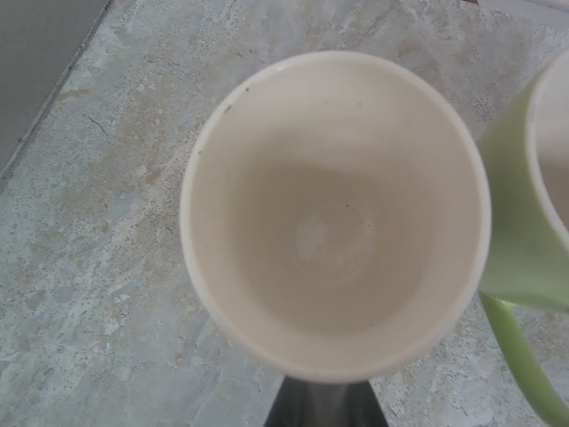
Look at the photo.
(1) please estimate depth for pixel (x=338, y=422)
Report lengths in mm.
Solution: 69 mm.
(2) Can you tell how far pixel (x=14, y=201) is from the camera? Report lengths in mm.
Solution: 211 mm.
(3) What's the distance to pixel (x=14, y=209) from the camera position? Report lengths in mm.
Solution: 210 mm.
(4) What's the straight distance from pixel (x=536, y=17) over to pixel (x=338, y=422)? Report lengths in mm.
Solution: 283 mm.
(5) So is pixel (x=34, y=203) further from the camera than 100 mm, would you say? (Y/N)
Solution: Y.
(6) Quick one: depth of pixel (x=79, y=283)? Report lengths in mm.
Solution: 193 mm.
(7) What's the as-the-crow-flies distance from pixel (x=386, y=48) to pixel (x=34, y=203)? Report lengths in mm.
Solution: 248 mm.
